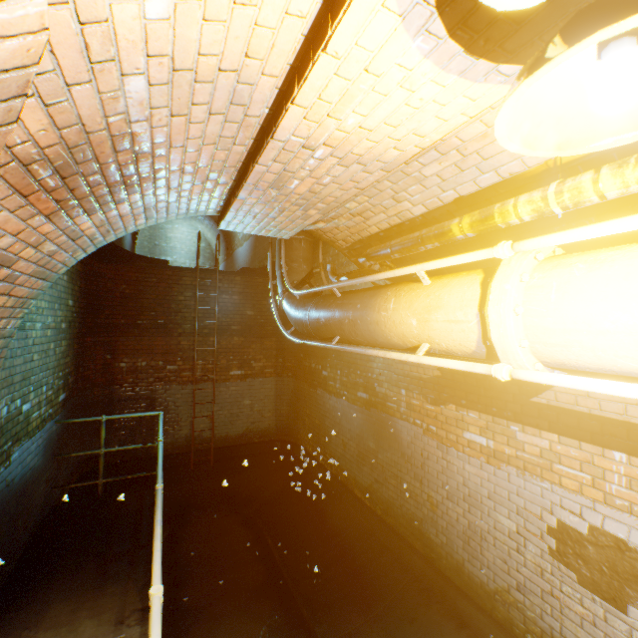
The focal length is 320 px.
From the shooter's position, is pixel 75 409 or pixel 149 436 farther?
pixel 149 436

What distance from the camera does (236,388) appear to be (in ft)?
26.0

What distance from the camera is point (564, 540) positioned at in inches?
107

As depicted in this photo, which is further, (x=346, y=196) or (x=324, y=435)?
(x=324, y=435)

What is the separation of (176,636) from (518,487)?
4259mm

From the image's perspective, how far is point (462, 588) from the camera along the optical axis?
12.1ft

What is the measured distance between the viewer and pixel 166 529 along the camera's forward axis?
18.2ft

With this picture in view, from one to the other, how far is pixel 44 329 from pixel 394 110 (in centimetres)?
487

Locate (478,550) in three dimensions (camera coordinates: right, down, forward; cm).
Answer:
(176, 255, 351)

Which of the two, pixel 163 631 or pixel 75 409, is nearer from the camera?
pixel 163 631

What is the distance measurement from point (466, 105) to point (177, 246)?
2211 centimetres

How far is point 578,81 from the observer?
0.83m

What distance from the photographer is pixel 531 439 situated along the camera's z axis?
118 inches

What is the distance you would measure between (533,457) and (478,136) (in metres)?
2.84

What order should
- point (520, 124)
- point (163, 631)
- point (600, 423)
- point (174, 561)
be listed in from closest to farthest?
point (520, 124) → point (600, 423) → point (163, 631) → point (174, 561)

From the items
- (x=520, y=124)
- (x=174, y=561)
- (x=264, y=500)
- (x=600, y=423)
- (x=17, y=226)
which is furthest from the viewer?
(x=264, y=500)

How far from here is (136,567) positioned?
354cm

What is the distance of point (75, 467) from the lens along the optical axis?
5902 mm

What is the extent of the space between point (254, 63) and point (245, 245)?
1329 centimetres

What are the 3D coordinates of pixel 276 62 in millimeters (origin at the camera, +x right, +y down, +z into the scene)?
(-179, -1085, 1349)

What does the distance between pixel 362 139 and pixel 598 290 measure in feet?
4.29

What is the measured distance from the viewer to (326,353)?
690cm

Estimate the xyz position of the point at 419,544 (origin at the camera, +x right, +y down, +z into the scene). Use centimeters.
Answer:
(135, 305, 431)
